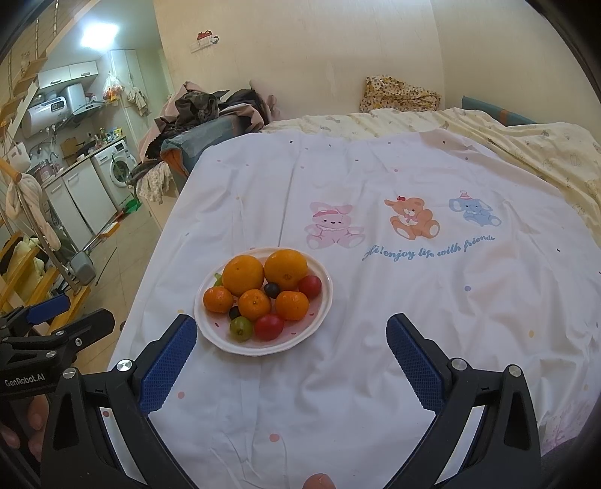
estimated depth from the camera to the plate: 276mm
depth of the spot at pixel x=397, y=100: 1255mm
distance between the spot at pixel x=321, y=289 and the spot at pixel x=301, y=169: 387mm
